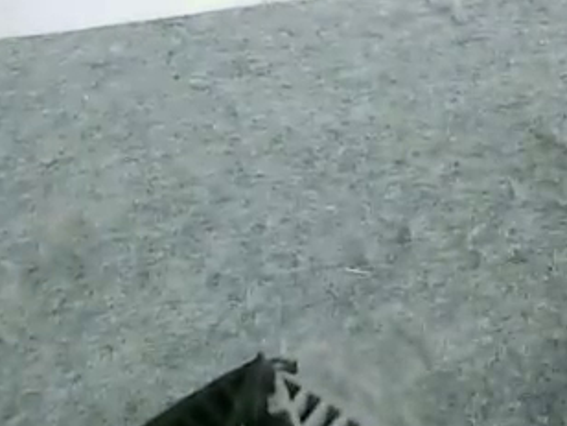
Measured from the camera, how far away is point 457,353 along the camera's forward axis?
248 millimetres

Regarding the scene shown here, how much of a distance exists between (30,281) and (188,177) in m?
0.074

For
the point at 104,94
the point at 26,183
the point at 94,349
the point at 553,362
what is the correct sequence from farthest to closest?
the point at 104,94 → the point at 26,183 → the point at 94,349 → the point at 553,362

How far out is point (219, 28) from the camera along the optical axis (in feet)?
1.418

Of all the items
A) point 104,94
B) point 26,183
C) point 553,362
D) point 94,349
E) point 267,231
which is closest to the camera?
point 553,362

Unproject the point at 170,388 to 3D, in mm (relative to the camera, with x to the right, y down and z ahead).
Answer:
(-34, 53, 251)

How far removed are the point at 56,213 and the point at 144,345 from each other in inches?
3.34

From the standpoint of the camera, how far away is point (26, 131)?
0.374m

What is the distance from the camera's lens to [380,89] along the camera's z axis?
371mm

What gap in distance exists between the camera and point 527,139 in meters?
0.328

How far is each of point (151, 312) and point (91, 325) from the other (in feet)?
0.066

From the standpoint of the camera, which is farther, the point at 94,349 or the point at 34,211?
the point at 34,211

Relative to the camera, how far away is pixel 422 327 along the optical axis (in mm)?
258

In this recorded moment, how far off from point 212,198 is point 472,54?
0.486ft

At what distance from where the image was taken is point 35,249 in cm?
31.0

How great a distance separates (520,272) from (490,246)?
16mm

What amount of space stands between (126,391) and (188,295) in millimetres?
43

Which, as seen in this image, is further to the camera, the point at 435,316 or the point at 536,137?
the point at 536,137

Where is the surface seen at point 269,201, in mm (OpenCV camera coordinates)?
(-5, -4, 317)

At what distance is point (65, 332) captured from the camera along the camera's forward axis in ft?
0.900

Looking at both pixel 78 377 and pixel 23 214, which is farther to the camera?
pixel 23 214

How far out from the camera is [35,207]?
330 millimetres

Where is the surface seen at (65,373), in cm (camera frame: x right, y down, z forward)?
(-6.8, 5.0, 26.1)
